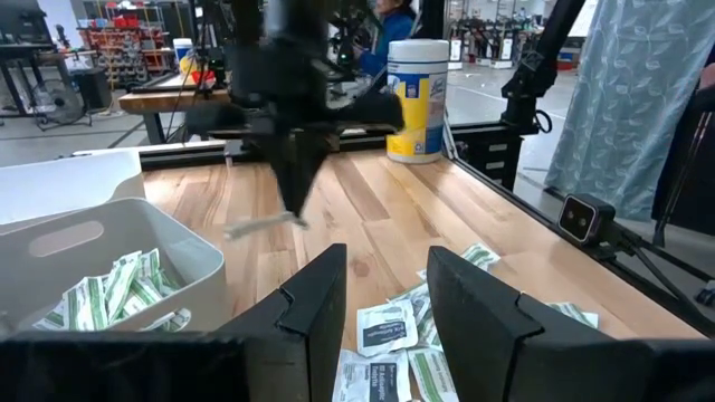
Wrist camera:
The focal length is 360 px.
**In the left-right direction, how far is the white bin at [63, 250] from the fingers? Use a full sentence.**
Measured left/right from the fingertips, the white bin at [63, 250] sits 11.5 in left.

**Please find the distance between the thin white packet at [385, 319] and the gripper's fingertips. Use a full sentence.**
Measured at the fingertips, my distance to the thin white packet at [385, 319] is 8.6 in.

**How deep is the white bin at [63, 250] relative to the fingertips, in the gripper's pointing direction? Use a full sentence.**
Along the gripper's pointing direction, the white bin at [63, 250] lies ahead of the fingertips by 8.2 in.

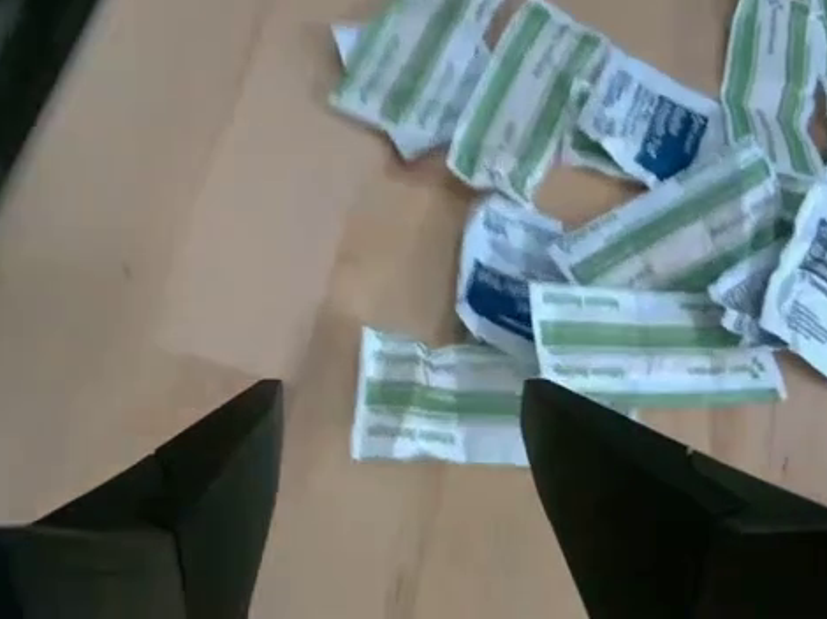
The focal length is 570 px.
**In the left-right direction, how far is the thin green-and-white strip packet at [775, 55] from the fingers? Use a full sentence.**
Measured left/right from the fingertips, the thin green-and-white strip packet at [775, 55] sits 5.9 in right.

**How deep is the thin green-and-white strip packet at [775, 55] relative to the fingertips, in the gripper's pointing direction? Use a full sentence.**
Along the gripper's pointing direction, the thin green-and-white strip packet at [775, 55] lies ahead of the fingertips by 5.5 in.

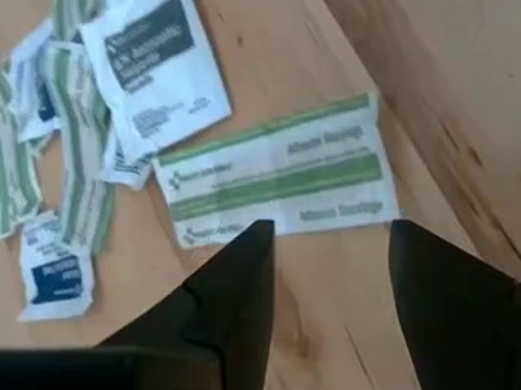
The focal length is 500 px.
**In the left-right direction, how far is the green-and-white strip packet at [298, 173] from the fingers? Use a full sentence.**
Measured left/right from the fingertips, the green-and-white strip packet at [298, 173] sits 0.3 in left.

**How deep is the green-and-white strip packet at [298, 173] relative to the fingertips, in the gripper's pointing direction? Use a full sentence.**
Along the gripper's pointing direction, the green-and-white strip packet at [298, 173] lies ahead of the fingertips by 1.7 in.

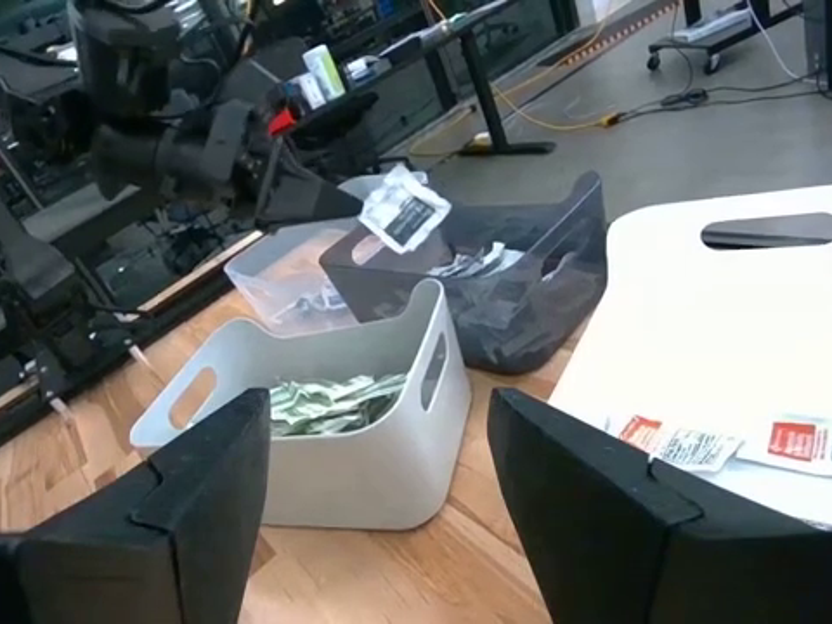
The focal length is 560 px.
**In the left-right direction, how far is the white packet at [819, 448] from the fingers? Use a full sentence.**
Measured left/right from the fingertips, the white packet at [819, 448] sits 7.8 in right.

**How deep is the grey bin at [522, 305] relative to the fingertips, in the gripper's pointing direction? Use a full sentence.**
Along the gripper's pointing direction, the grey bin at [522, 305] lies ahead of the fingertips by 9.5 in.

